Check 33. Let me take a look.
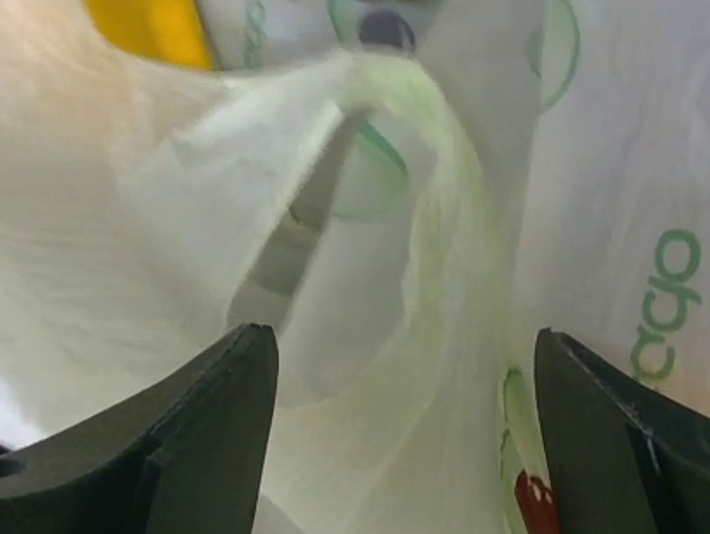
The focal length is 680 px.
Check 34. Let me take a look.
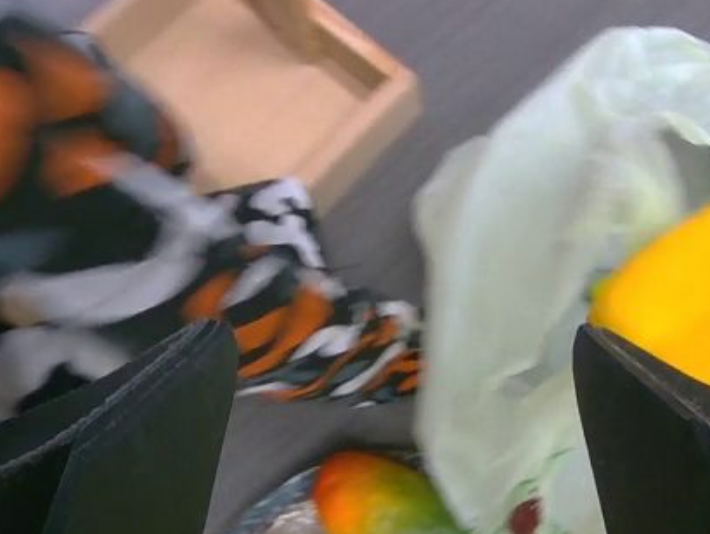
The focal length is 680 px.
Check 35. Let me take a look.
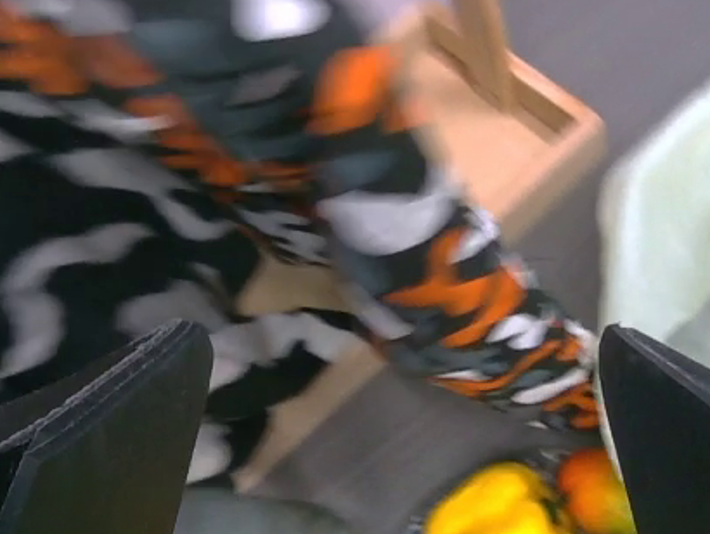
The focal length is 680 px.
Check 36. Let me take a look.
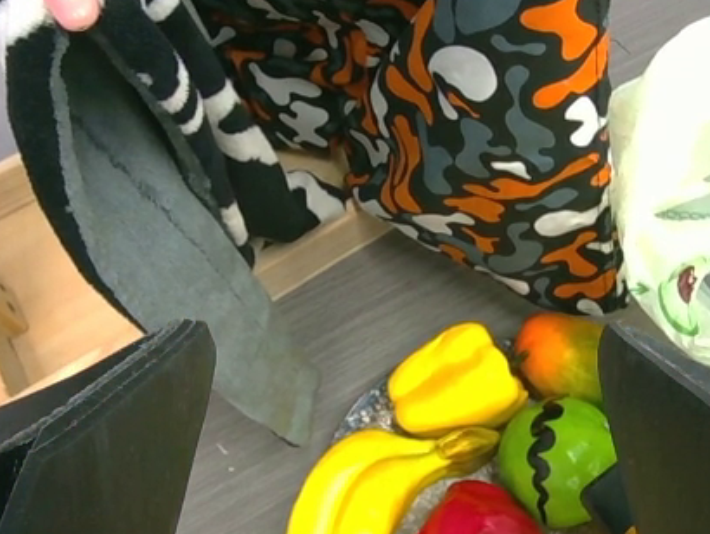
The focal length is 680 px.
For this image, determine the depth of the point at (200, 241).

30.5 cm

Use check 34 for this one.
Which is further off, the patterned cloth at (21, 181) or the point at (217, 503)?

The point at (217, 503)

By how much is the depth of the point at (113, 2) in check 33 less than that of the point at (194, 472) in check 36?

26.4 cm

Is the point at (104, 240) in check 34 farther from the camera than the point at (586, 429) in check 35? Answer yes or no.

No

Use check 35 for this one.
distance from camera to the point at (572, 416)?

42.9 cm

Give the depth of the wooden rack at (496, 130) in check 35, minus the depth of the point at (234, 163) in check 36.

26.9 cm

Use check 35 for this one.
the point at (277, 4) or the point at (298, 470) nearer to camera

The point at (277, 4)

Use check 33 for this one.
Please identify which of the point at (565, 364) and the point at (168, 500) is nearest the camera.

The point at (168, 500)

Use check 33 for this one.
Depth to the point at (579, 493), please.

10.4 cm

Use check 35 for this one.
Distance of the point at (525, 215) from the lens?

56.7 cm

